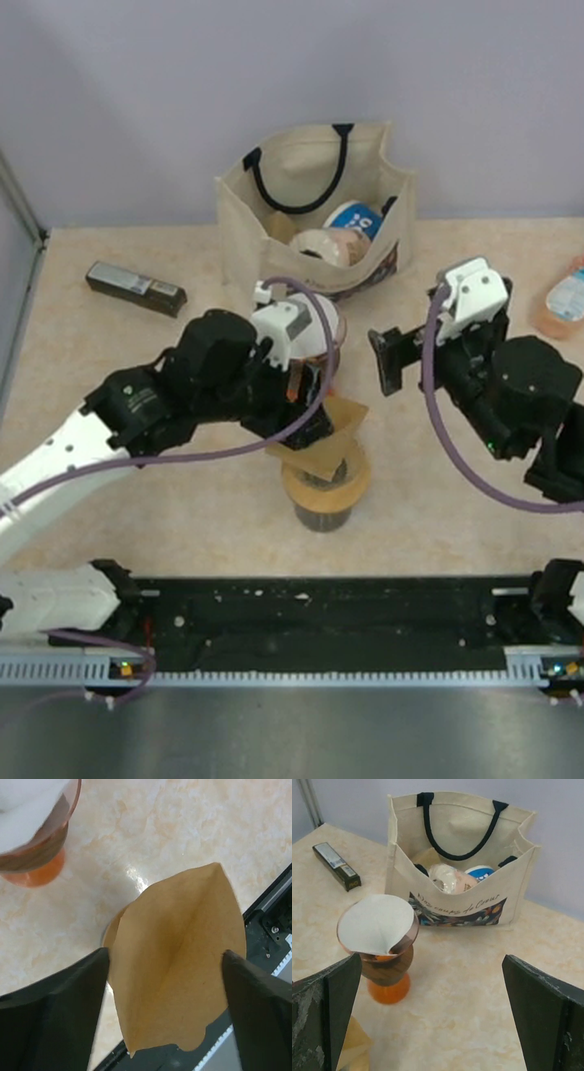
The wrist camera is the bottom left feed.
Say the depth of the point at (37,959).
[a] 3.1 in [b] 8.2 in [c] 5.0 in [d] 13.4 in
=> d
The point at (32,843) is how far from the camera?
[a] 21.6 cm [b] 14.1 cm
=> b
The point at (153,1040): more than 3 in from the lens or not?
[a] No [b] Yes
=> b
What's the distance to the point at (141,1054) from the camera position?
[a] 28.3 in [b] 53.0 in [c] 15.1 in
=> c
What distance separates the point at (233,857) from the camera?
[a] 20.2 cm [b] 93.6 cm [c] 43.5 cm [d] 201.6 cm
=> c
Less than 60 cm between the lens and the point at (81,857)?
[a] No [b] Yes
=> b
